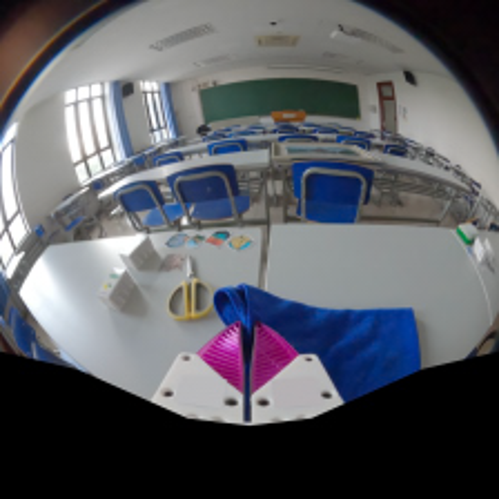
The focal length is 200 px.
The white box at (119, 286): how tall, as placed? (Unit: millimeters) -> 47 mm
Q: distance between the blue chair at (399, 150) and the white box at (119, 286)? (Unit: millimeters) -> 2422 mm
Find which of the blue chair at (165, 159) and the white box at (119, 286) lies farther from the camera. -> the blue chair
